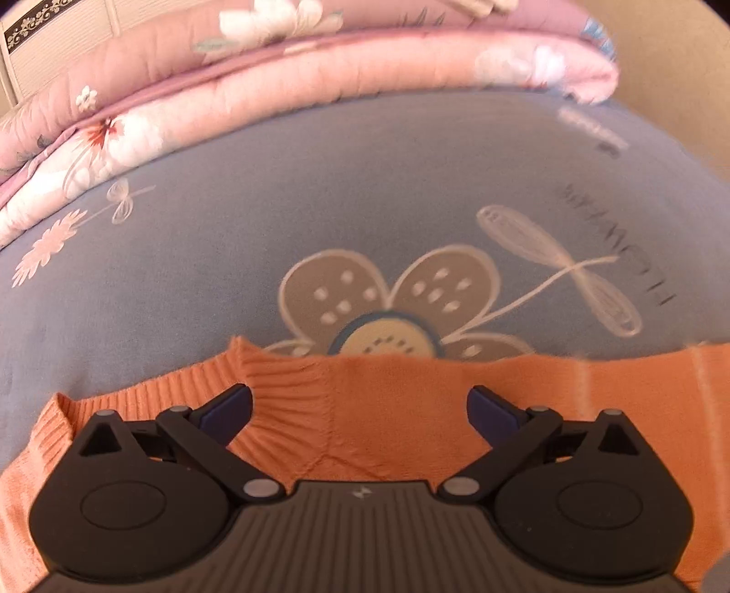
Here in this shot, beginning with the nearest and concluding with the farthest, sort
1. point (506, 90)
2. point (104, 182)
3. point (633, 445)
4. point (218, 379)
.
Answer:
1. point (633, 445)
2. point (218, 379)
3. point (104, 182)
4. point (506, 90)

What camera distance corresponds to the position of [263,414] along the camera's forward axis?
154 mm

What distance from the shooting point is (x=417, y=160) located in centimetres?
29.5

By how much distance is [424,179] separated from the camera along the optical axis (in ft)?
0.90

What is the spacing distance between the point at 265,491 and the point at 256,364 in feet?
0.37

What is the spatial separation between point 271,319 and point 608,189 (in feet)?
1.08

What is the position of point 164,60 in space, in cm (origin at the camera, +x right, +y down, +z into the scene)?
(-25.3, -31.6, 29.3)

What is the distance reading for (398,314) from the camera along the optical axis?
0.640 ft

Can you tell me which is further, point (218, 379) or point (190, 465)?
point (218, 379)

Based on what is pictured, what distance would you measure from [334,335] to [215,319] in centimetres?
8.0

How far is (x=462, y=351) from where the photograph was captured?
0.17 metres

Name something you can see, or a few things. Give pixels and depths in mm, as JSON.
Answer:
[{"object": "blue bed sheet", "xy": [319, 205], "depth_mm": 266}, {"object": "orange knit sweater", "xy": [365, 410], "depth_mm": 155}]

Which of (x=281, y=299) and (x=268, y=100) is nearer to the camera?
(x=281, y=299)

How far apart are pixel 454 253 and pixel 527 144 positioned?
0.21 meters

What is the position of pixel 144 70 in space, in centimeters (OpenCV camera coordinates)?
(-28.2, -30.7, 29.1)

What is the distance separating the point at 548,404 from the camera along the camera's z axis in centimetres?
14.2

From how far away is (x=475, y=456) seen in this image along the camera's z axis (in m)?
0.14

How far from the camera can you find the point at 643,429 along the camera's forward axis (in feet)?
0.41
